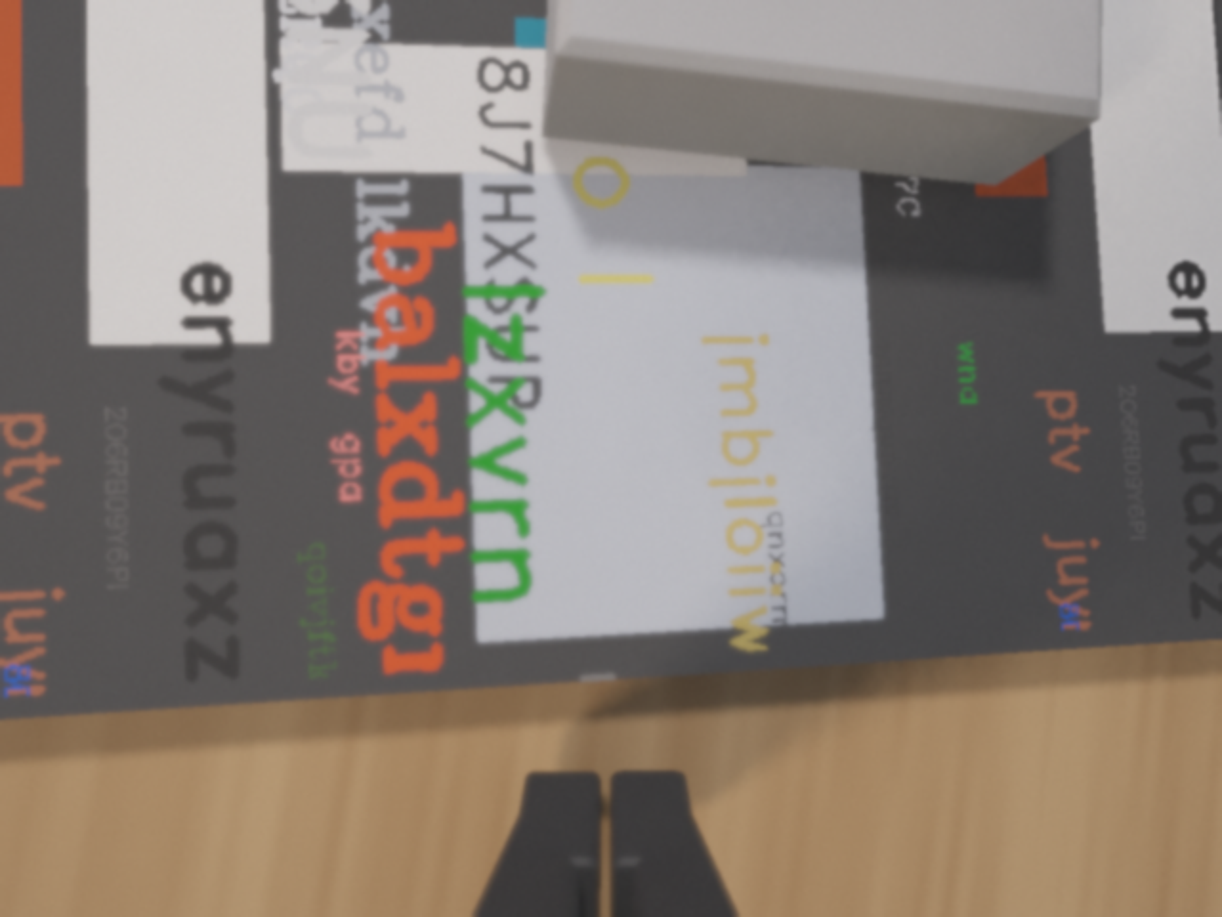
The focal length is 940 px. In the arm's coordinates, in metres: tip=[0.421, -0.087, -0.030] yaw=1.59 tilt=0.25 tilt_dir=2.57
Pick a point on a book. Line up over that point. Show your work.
Book: pixel (571, 371)
Spot straight below the gripper: (600, 798)
Gap right in the picture ~ -0.005 m
Gap up in the picture ~ 0.053 m
Picture right, in the arm's axes = (cos(yaw), sin(yaw)) = (cos(1.59), sin(1.59)) = (-0.019, 1.000)
Picture up, in the arm's axes = (-sin(yaw), cos(yaw)) = (-1.000, -0.019)
Move = gap right * picture right + gap up * picture up = -0.005 * (-0.019, 1.000) + 0.053 * (-1.000, -0.019) = (-0.053, -0.006) m
Goal = tip + move = (0.421, -0.087) + (-0.053, -0.006) = (0.368, -0.093) m
Distance to move = sqrt((-0.053)**2 + (-0.006)**2) = 0.053 m
Lined up before the move (within 0.02 m)? 0.053 >= 0.02, so no
